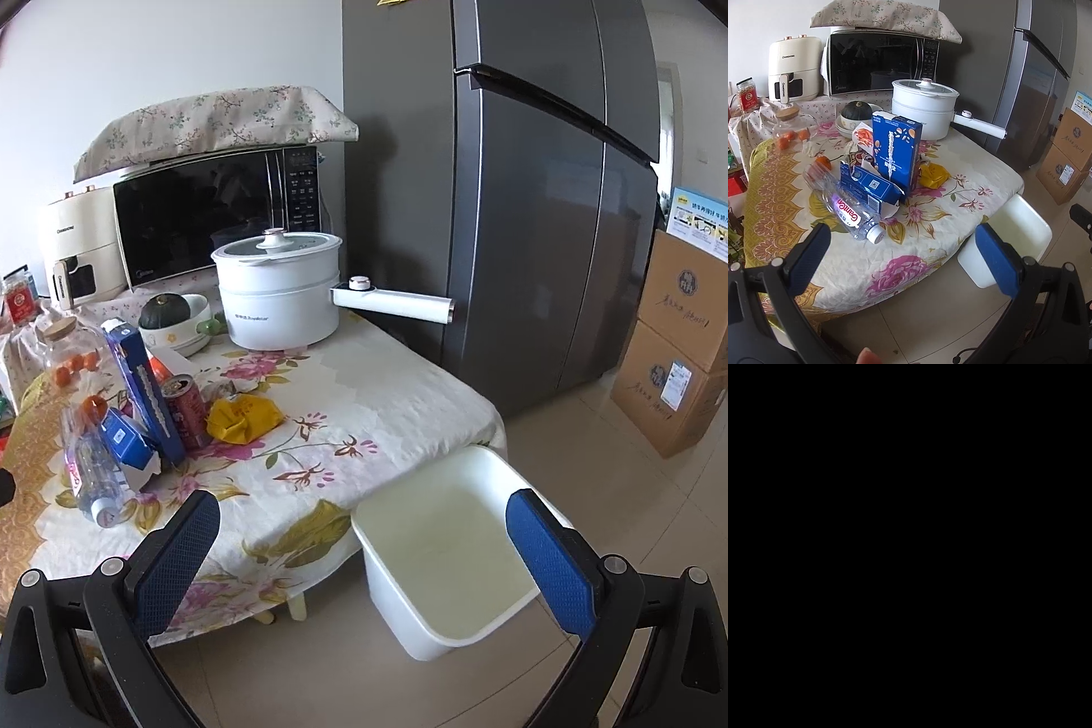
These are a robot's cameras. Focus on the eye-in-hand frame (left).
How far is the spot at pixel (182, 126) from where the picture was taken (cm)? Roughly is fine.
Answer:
approx. 49 cm
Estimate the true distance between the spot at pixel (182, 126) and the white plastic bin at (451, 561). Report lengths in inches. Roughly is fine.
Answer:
approx. 36 in
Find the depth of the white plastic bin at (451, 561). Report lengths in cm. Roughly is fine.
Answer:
approx. 44 cm
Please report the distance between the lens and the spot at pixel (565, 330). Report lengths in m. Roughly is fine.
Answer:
approx. 0.78 m
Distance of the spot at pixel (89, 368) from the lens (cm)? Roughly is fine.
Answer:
approx. 54 cm
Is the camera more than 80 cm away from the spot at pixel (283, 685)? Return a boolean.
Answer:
false
